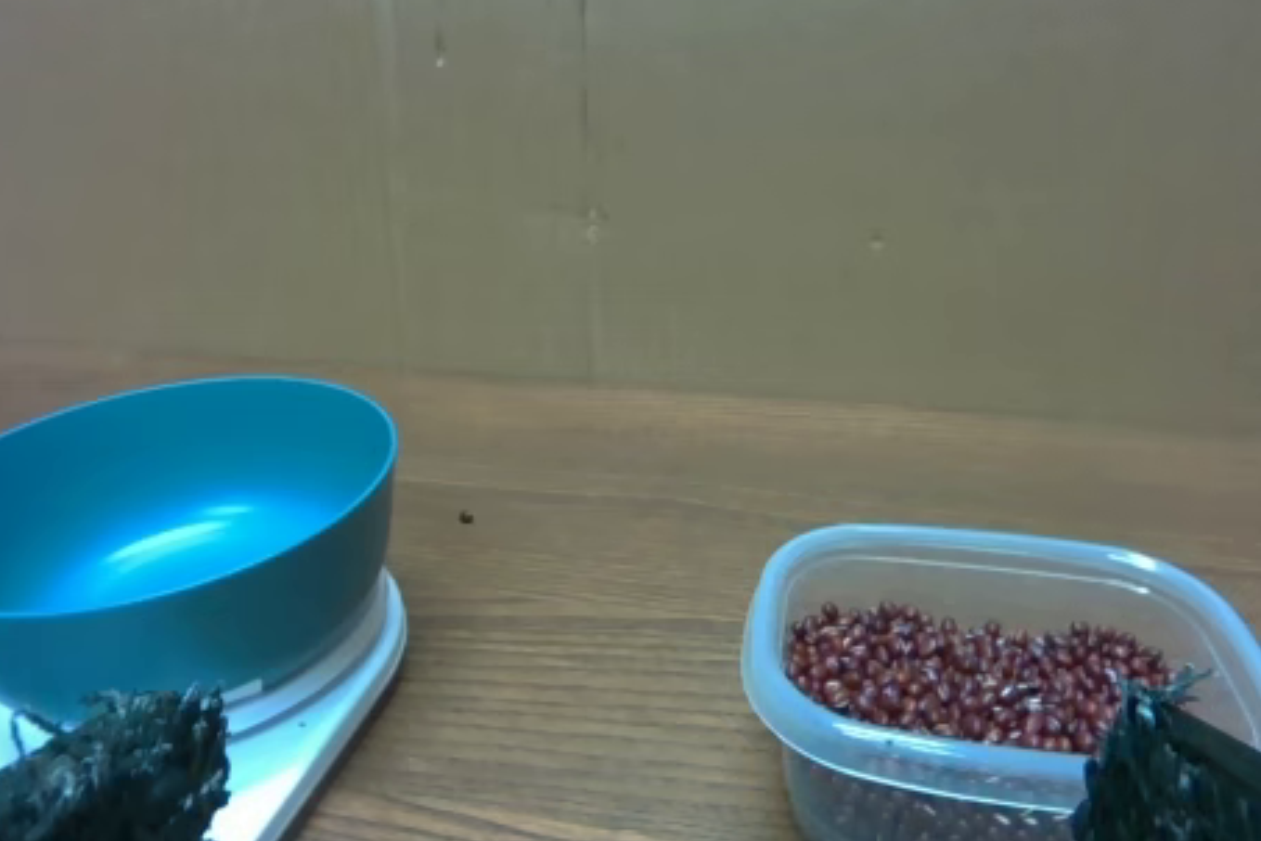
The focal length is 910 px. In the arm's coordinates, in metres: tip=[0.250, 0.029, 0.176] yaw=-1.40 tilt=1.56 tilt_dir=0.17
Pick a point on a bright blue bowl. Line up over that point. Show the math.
Bright blue bowl: at (135, 549)
Going straight down, the gripper lands: below the picture
Gap right in the picture ≈ -0.227 m
Gap up in the picture ≈ 0.244 m
Picture right, in the arm's axes = (cos(yaw), sin(yaw)) = (cos(-1.40), sin(-1.40)) = (0.170, -0.985)
Picture up, in the arm's axes = (-sin(yaw), cos(yaw)) = (0.985, 0.170)
Move = gap right × picture right + gap up × picture up = -0.227 × (0.170, -0.985) + 0.244 × (0.985, 0.170) = (0.202, 0.265) m
New position = tip + move = (0.250, 0.029) + (0.202, 0.265) = (0.452, 0.294) m
Length of the move = √(0.202² + 0.265²) = 0.333 m
Already lined up (within 0.02 m)? 0.333 ≥ 0.02, so no
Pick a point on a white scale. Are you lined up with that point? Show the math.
White scale: at (296, 719)
Going straight down, the gripper lands: below the picture
Gap right in the picture ≈ -0.133 m
Gap up in the picture ≈ 0.170 m
Picture right, in the arm's axes = (cos(yaw), sin(yaw)) = (cos(-1.40), sin(-1.40)) = (0.170, -0.985)
Picture up, in the arm's axes = (-sin(yaw), cos(yaw)) = (0.985, 0.170)
Move = gap right × picture right + gap up × picture up = -0.133 × (0.170, -0.985) + 0.170 × (0.985, 0.170) = (0.145, 0.160) m
New position = tip + move = (0.250, 0.029) + (0.145, 0.160) = (0.395, 0.189) m
Length of the move = √(0.145² + 0.160²) = 0.216 m
Lined up (within 0.02 m)? 0.216 ≥ 0.02, so no
